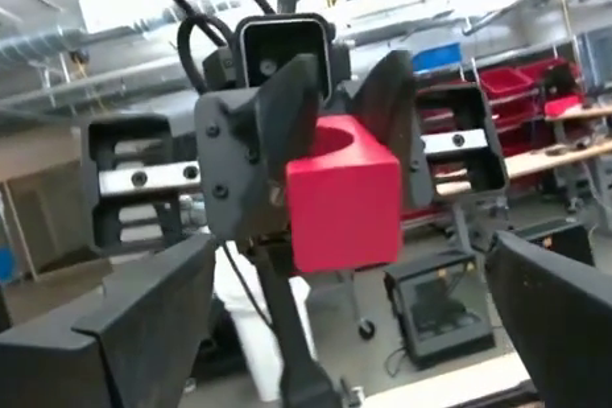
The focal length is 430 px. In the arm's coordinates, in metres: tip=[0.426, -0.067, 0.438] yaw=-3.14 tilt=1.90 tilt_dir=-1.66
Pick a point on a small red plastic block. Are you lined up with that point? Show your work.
Small red plastic block: at (343, 196)
Spot straight below the gripper: (356, 245)
Error right in the image ≈ 0.000 m
Error up in the image ≈ 0.005 m
Image right, in the arm's axes = (cos(yaw), sin(yaw)) = (cos(-3.14), sin(-3.14)) = (-1.000, -0.002)
Image up, in the arm's axes = (-sin(yaw), cos(yaw)) = (0.002, -1.000)
Move = error right * image right + error up * image up = 0.000 * (-1.000, -0.002) + 0.005 * (0.002, -1.000) = (0.000, -0.005) m
Goal = tip + move = (0.426, -0.067) + (0.000, -0.005) = (0.426, -0.072) m
Distance to move = sqrt(0.000^2 + (-0.005)^2) = 0.005 m
Lined up (within 0.02 m)? 0.005 < 0.02, so yes
